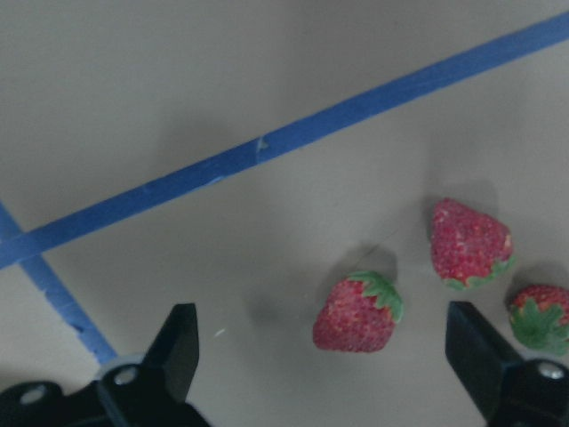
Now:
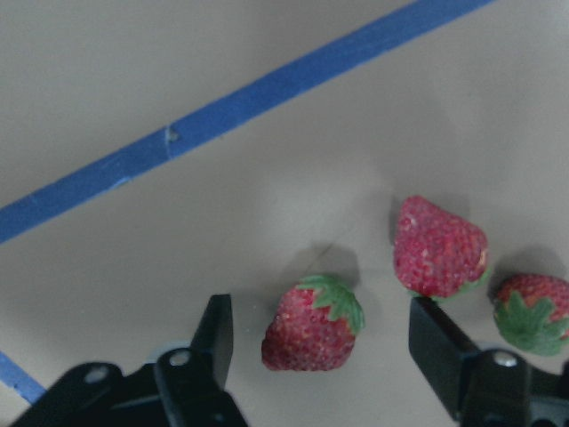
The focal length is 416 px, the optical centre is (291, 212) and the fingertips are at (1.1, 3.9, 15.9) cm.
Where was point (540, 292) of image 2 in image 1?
[552, 299]
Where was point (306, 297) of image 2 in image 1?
[356, 287]
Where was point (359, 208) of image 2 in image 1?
[403, 216]
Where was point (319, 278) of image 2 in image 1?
[367, 273]
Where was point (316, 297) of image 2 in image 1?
[365, 288]
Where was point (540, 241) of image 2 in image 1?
[552, 257]
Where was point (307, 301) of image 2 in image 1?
[357, 290]
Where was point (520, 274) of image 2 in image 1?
[534, 284]
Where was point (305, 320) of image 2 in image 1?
[355, 306]
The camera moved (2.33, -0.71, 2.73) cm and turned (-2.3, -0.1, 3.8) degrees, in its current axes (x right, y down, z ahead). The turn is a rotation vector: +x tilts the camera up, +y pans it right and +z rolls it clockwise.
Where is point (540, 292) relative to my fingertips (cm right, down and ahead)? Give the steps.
Same point in image 1: (552, 299)
Lens distortion: small
Without the rotation = (552, 299) rotated by (2.3, 0.1, -3.8) degrees = (556, 264)
Disparity in y = 264 − 292 = -28 px
Pixels from centre = 264 − 212 = 52 px
Depth = (focal length × move down − pixels from centre × move ahead) / disparity = (416 × (-0.71) − 52 × 2.73) / (-28) = (-295.36 − 141.96) / (-28) = -437.32 / (-28) = 15.6 cm
Right of the camera = (x − centre x) × depth / focal length = (540 − 291) × 15.6 / 416 = 9.3 cm
Down from the camera = (y − centre y) × depth / focal length = (292 − 212) × 15.6 / 416 = 3.0 cm
From the fingertips = (right, down, depth) − fingertips = (9.3, 3.0, 15.6) − (1.1, 3.9, 15.9) = (8.2, -0.9, -0.3) cm
Between the fingers? no
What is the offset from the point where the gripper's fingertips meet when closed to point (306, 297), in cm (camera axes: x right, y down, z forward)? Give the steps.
Same point in image 1: (356, 287)
Lens distortion: small
Without the rotation = (356, 287) rotated by (2.3, 0.1, -3.8) degrees = (361, 265)
Disparity in x = 361 − 306 = 55 px
Pixels from centre = 361 − 291 = 70 px
Depth = (focal length × move right − pixels from centre × move ahead) / disparity = (416 × 2.33 − 70 × 2.73) / 55 = (969.28 − 191.1) / 55 = 778.18 / 55 = 14.1 cm
Right of the camera = (x − centre x) × depth / focal length = (306 − 291) × 14.1 / 416 = 0.5 cm
Down from the camera = (y − centre y) × depth / focal length = (297 − 212) × 14.1 / 416 = 2.9 cm
From the fingertips = (right, down, depth) − fingertips = (0.5, 2.9, 14.1) − (1.1, 3.9, 15.9) = (-0.6, -1.0, -1.8) cm
Between the fingers? maybe
